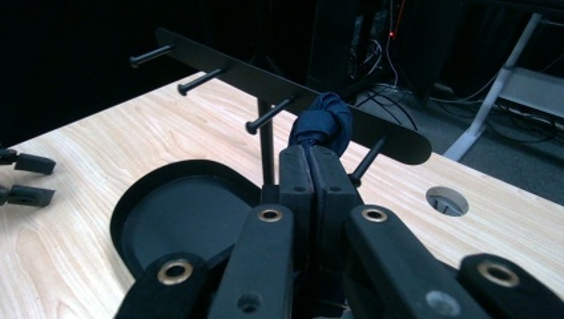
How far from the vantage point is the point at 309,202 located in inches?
3.17

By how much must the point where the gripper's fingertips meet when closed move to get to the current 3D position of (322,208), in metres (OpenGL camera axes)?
(0.003, -0.005, 0.031)

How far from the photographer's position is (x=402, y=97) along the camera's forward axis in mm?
1782

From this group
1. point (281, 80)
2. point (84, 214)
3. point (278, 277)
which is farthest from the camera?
point (84, 214)

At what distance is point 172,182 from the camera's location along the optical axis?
0.384 metres

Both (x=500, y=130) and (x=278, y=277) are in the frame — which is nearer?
(x=278, y=277)

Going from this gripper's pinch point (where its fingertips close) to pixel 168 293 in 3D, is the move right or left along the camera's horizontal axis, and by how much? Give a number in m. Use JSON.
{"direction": "left", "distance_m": 0.030}

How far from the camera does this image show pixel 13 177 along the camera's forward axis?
39.5cm

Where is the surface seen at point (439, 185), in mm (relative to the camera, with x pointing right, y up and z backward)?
(210, -33, -380)

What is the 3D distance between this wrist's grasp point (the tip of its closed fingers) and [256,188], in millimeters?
233

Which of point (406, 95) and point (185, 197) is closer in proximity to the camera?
point (185, 197)

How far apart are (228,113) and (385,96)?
4.916ft

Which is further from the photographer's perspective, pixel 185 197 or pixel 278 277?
pixel 185 197

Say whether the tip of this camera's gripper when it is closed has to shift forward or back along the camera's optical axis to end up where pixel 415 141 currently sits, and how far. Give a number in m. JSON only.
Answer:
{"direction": "forward", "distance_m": 0.042}

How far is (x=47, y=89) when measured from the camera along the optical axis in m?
0.798

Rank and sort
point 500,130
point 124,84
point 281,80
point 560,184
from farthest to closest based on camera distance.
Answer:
point 500,130
point 560,184
point 124,84
point 281,80

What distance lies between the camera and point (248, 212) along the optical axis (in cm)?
34.7

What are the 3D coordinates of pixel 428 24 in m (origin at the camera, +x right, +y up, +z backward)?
(0.738, 0.677, -1.426)

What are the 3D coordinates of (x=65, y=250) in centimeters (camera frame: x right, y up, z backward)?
(-23.5, -9.9, -31.2)

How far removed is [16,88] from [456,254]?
1.030 metres

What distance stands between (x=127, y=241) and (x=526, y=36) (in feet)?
5.027

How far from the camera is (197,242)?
0.316m

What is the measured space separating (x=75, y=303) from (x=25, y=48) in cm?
77.7

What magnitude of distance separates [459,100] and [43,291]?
77.46 inches

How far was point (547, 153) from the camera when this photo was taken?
1.402 meters

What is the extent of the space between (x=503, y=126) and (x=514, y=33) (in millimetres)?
473

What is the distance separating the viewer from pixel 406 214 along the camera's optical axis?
0.345m
